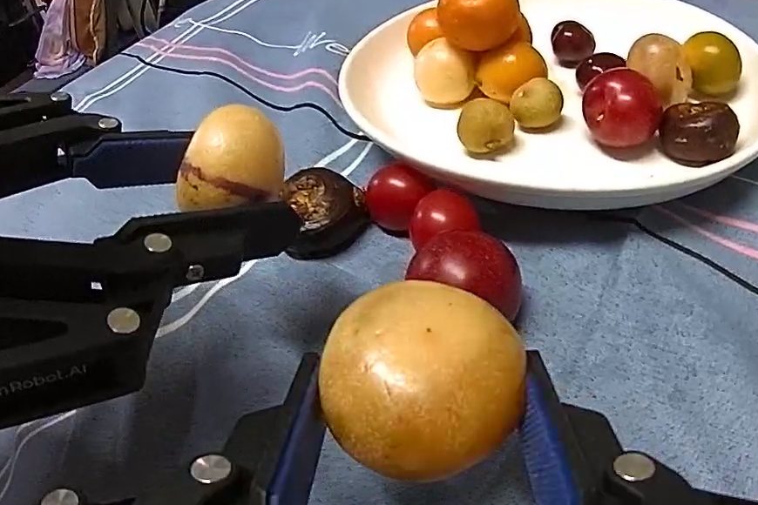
1. To carry the dark brown fruit at (695, 131) over to the golden round fruit at (420, 383), should the arm head toward the left side of the frame?
Options: yes | no
yes
2. To approach the golden round fruit at (420, 383) from the side facing the dark brown fruit at (695, 131), do I come in from the left or right, in the camera view?
Options: left | right
right
3. Suppose someone insists the golden round fruit at (420, 383) is not farther from the camera than the dark brown fruit at (695, 131). Are they wrong or right?
Options: right | wrong
right
4. At a constant speed, which of the dark brown fruit at (695, 131) or the golden round fruit at (420, 383) would the camera reach sooner if heading straight for it?
Options: the golden round fruit | the dark brown fruit
the golden round fruit
